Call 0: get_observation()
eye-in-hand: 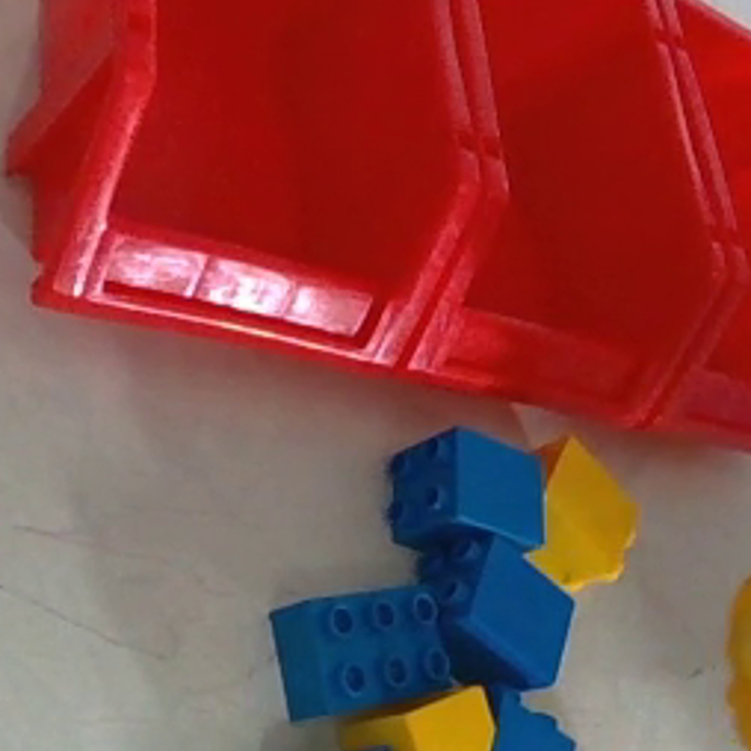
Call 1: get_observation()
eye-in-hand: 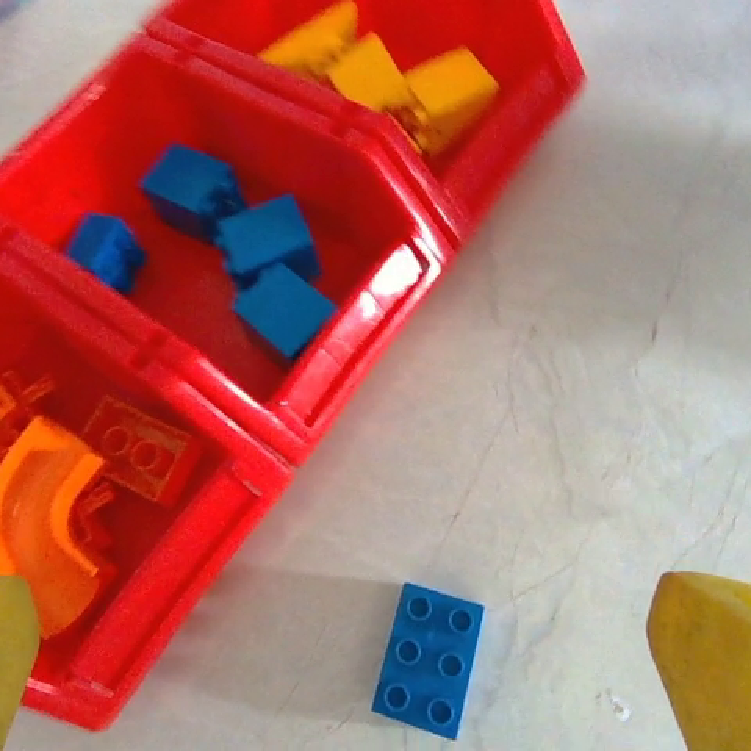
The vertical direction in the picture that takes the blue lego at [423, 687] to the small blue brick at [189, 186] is up.
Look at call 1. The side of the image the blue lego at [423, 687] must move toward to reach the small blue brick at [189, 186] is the left.
